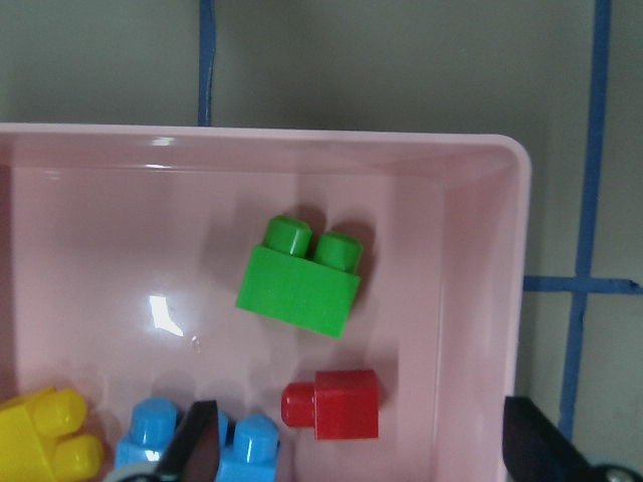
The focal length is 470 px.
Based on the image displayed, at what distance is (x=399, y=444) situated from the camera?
31.6 cm

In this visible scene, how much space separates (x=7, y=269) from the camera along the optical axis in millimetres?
309

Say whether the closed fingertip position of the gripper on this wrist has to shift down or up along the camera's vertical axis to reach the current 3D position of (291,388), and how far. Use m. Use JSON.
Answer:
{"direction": "down", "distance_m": 0.035}

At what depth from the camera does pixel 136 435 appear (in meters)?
0.284

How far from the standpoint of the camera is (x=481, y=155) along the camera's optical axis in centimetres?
21.5

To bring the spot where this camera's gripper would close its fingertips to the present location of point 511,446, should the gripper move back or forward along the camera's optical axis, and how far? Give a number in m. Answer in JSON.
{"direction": "back", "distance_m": 0.022}

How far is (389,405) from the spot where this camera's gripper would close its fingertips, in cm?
16.5

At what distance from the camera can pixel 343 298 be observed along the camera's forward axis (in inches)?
10.81

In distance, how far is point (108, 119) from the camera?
0.302m

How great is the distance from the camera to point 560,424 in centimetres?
31.2

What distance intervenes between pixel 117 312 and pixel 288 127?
0.549 feet

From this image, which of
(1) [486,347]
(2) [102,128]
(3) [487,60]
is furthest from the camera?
(3) [487,60]

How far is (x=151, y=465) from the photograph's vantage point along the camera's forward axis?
0.917 ft

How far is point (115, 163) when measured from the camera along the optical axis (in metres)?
0.292

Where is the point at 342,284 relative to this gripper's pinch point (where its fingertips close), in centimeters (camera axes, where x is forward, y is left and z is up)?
(11.4, 0.1, 3.2)

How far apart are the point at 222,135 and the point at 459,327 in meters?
0.172

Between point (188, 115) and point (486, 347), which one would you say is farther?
point (188, 115)

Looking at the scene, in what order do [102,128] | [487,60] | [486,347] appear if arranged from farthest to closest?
[487,60] → [486,347] → [102,128]

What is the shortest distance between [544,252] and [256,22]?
0.236m

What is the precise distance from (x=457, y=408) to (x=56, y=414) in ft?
0.806

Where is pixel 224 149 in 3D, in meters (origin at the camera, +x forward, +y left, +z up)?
(0.235, 0.050, 0.046)

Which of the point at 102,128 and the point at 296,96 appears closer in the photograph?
the point at 102,128

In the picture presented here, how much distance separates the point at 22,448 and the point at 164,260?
143 millimetres

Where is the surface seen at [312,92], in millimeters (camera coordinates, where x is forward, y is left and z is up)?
(298, 7, 95)

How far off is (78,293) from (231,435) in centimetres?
13.8

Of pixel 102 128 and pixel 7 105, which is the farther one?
pixel 7 105

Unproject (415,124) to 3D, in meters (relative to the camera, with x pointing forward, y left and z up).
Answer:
(0.298, -0.059, 0.075)
